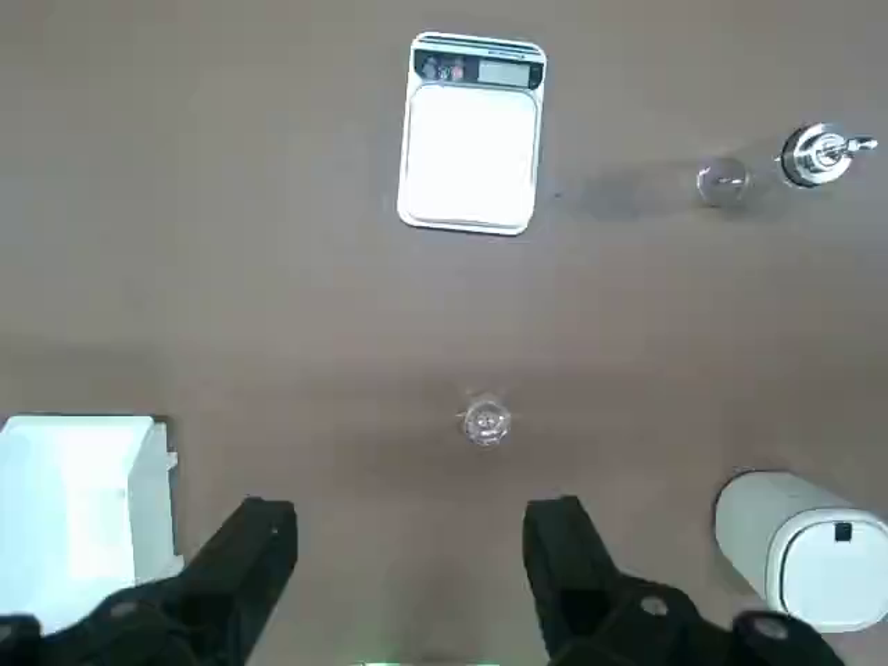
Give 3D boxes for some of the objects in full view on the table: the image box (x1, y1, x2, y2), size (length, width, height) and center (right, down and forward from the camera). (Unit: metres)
1. white digital scale: [398, 32, 547, 236]; [0.205, 0.146, 0.034]; [0.030, -0.216, 0.590] m
2. small clear glass: [697, 157, 751, 208]; [0.055, 0.054, 0.024]; [0.321, -0.173, 0.606] m
3. small clear glass: [462, 394, 512, 447]; [0.055, 0.055, 0.029]; [0.050, 0.106, 0.637] m

